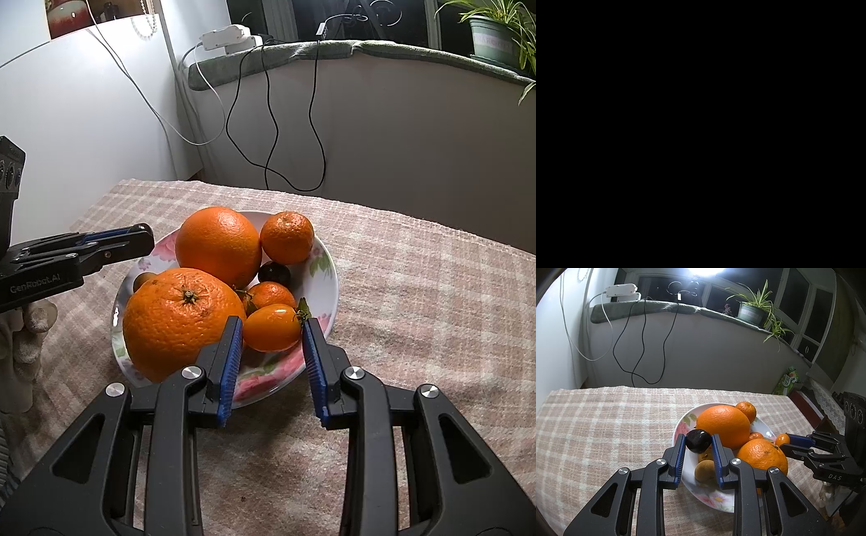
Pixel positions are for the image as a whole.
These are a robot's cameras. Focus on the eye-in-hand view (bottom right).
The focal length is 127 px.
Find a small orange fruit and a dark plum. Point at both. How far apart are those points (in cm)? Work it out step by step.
Small orange fruit: at (782, 439), depth ≈ 14.9 cm
Dark plum: at (698, 440), depth ≈ 11.1 cm
Offset across the image ≈ 12.3 cm
Depth offset = 14.9 - 11.1 = 3.8 cm
Straight-line distance = √(offset across the image² + depth offset²) = √(12.3² + 3.8²) = 12.9 cm
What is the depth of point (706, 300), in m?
0.897
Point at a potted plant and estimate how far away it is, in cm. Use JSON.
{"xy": [751, 309], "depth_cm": 46.1}
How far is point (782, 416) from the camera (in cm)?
31.2
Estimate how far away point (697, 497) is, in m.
0.102
